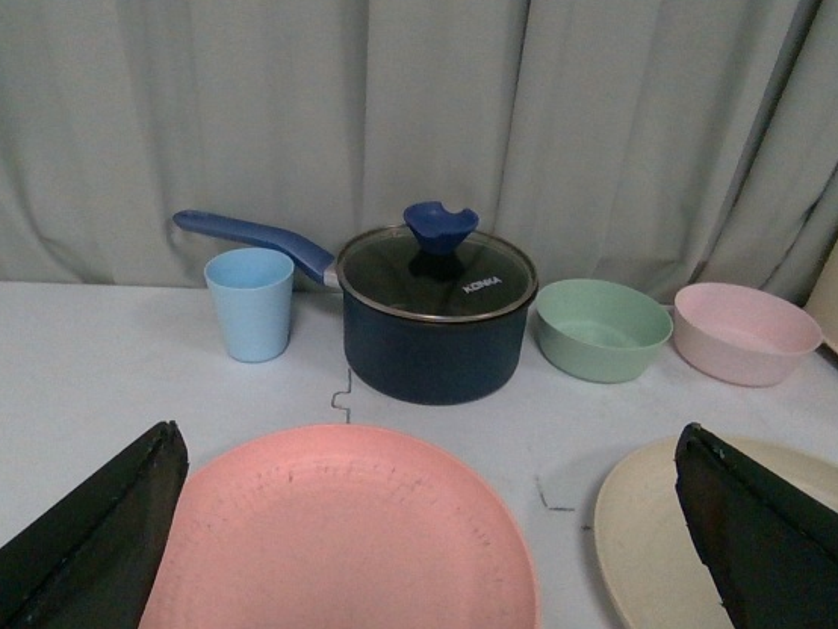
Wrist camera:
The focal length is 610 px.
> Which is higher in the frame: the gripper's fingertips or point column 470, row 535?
the gripper's fingertips
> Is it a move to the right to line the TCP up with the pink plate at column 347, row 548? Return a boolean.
false
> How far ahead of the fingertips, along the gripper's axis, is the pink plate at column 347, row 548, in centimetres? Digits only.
17.4
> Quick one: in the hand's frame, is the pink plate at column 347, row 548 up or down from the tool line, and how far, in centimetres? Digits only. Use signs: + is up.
-25.6
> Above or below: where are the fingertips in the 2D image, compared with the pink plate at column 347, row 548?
above
